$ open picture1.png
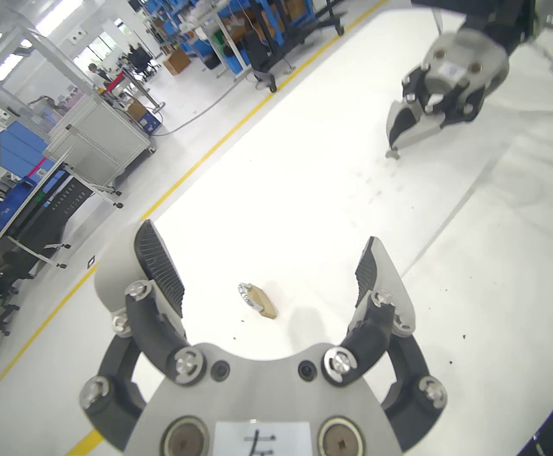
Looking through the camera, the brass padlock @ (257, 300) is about 24 cm away.
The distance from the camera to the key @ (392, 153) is 29 cm.
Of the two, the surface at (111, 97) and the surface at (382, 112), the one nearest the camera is the surface at (382, 112).
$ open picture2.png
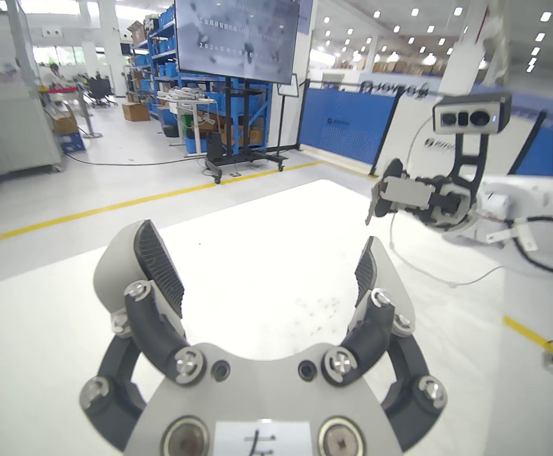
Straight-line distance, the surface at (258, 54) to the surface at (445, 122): 261 cm.
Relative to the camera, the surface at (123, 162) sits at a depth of 254 cm.
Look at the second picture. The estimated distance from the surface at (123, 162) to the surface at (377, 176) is 354 cm.
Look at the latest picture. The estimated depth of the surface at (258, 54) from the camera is 214 cm.
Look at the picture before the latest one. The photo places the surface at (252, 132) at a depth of 48 cm.
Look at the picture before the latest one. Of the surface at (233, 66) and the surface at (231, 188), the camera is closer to the surface at (231, 188).
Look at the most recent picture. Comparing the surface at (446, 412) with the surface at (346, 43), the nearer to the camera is the surface at (446, 412).
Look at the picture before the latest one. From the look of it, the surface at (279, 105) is 49 cm from the camera.
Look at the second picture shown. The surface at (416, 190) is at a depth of 22 cm.
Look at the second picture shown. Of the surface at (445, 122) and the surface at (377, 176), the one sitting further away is the surface at (377, 176).
